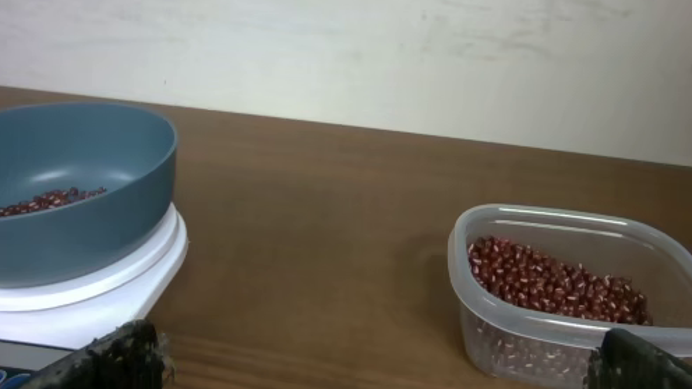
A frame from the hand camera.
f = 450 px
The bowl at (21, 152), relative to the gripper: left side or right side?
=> Should be left.
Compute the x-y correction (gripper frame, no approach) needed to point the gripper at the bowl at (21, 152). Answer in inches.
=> To line the gripper up with the bowl at (21, 152) in its own frame, it should move 11.1 in to the left and 2.1 in down.
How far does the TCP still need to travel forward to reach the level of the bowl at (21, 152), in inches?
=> Approx. 9.9 in.
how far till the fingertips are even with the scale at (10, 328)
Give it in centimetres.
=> Close to 13.3 cm.
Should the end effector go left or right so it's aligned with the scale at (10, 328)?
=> Left, judging by the image.
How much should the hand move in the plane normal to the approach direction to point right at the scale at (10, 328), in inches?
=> Go 8.8 in to the left and 4.7 in down.
